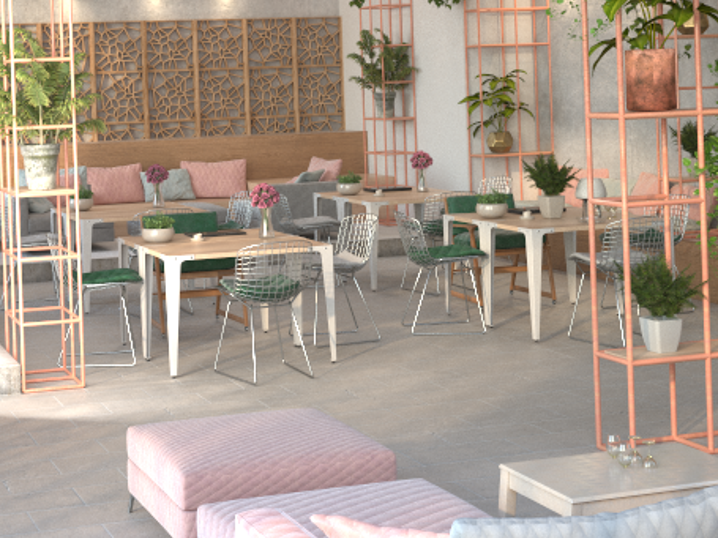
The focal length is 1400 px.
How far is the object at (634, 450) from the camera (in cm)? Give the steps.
Edge pixels: (607, 451), (654, 452)
True size ~ 18.3 cm
Apparent size = sqrt((654 - 607)**2 + (452 - 451)**2) = 47 px
Distance = focal length * true size / apparent size = 1400 * 18.3 / 47 = 545.1 cm
